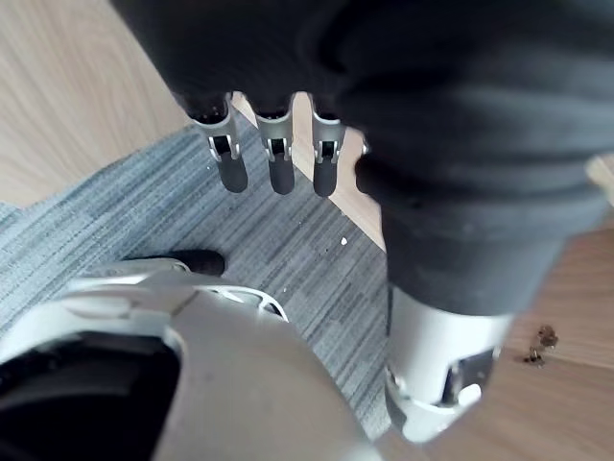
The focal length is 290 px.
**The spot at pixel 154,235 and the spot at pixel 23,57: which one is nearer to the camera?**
The spot at pixel 23,57.

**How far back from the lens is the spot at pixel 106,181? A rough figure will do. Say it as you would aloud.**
Fifty-five centimetres.

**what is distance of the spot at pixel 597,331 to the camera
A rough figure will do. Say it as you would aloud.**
Fifty-five centimetres.

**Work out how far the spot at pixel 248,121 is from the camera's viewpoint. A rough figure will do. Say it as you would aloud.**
Sixty-six centimetres.

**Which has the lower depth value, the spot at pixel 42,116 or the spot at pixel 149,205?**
The spot at pixel 42,116.

